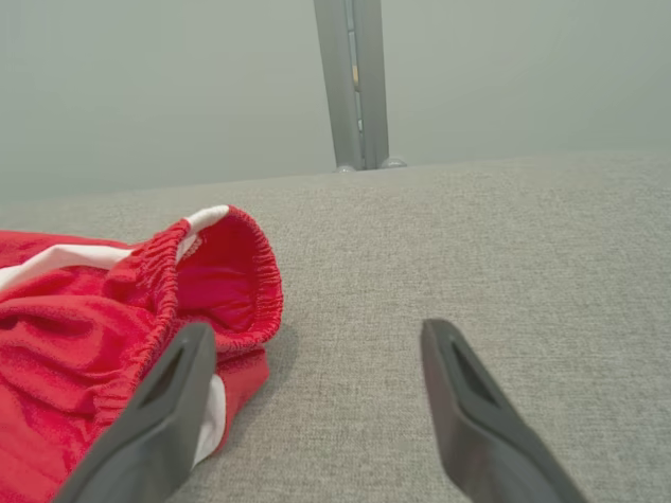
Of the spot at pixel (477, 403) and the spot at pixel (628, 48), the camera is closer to the spot at pixel (477, 403).
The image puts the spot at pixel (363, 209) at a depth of 34.6cm.
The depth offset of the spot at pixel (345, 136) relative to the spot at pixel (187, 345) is 63.0cm.
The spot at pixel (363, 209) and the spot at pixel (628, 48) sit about 48.1cm from each other.
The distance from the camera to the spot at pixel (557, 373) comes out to 20.7cm.
